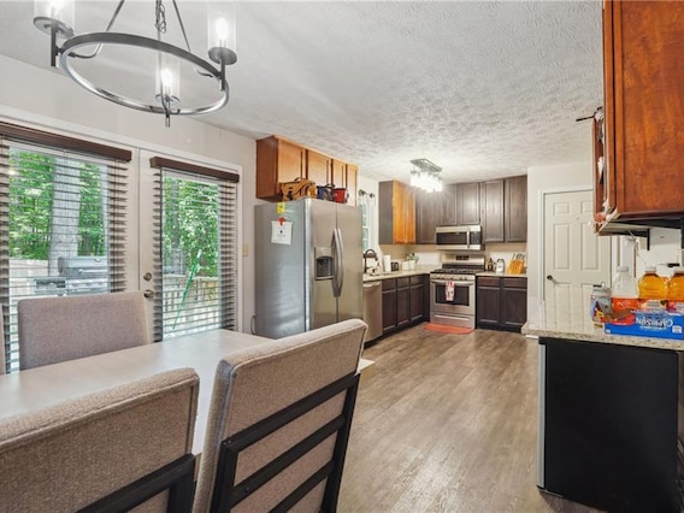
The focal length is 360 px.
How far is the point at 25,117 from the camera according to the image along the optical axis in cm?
224

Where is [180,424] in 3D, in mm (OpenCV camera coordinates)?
(-278, 290, 629)

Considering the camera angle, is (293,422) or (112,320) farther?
(112,320)

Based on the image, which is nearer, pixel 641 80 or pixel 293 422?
pixel 293 422

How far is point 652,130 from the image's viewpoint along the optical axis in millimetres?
1236

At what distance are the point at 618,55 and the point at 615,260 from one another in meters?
3.79

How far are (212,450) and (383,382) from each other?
2650 millimetres

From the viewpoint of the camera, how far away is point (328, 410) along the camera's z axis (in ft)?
3.32

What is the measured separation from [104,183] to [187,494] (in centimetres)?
261

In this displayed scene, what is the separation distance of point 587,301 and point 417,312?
3.20 metres

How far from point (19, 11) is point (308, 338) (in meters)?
2.19

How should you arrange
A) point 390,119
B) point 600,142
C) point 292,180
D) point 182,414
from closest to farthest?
point 182,414 < point 600,142 < point 390,119 < point 292,180

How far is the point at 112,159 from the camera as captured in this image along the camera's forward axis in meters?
2.65

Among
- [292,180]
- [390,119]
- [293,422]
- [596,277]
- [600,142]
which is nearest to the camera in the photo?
[293,422]

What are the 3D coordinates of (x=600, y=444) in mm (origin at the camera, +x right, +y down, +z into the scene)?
(1160, 846, 1580)

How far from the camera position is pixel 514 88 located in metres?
2.47

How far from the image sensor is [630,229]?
2540 mm

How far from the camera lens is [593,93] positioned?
8.28 ft

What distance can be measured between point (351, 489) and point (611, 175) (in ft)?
5.92

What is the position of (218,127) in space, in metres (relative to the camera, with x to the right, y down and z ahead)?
(-1.12, -1.17, 3.30)

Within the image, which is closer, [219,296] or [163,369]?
[163,369]

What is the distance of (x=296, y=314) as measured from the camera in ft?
10.9

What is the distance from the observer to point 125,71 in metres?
2.29
